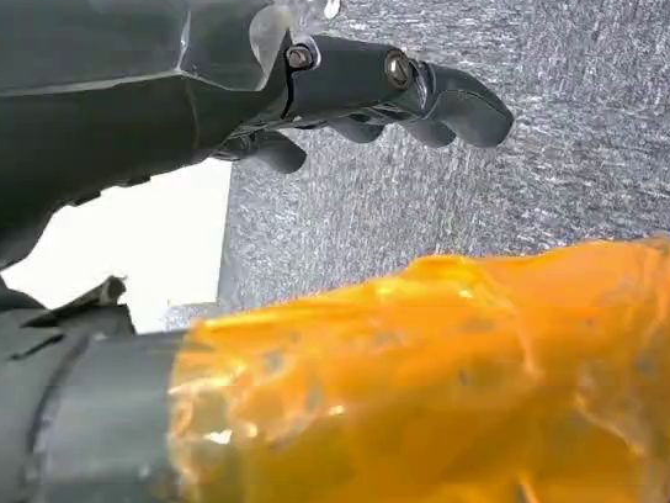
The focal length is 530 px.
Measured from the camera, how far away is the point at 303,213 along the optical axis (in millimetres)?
896

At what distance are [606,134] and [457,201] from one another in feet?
0.629

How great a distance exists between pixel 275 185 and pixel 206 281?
28.8 centimetres

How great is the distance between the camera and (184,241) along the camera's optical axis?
3.465 ft

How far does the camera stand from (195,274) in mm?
1093

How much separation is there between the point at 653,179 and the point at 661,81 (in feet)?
0.277

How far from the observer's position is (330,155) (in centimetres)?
82.7

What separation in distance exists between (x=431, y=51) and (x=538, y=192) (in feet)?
0.740

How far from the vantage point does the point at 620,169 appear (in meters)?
0.484

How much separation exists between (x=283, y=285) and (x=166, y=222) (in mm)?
262

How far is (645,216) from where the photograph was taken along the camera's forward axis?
1.541ft

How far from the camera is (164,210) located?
1.010 metres

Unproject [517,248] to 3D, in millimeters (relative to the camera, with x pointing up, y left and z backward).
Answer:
(3, -205, -579)

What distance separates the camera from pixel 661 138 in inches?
17.86

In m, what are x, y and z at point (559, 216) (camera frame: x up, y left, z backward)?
(0.036, -0.234, -0.536)

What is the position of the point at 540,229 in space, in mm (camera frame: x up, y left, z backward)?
(23, -220, -554)

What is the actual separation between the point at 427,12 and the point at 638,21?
0.839 ft

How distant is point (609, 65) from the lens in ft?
1.581
